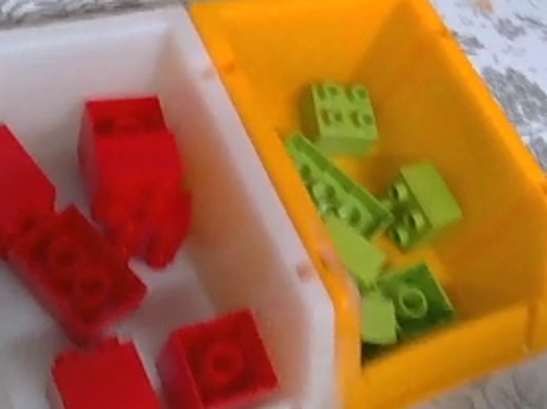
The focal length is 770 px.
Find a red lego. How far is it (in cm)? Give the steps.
Position in the image: (214, 364)
Edges: (163, 386), (266, 350)
Span in the image = √((266 − 163)² + (386 − 350)²) = 109 px
Actual span ≈ 4.1 cm
Depth = focal length × actual span / span in the image = 770 × 4.1 / 109 = 29.0 cm
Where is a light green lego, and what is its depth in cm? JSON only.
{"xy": [421, 301], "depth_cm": 34.2}
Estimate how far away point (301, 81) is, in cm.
38.9
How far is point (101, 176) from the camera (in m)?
0.285
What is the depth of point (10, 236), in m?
0.300
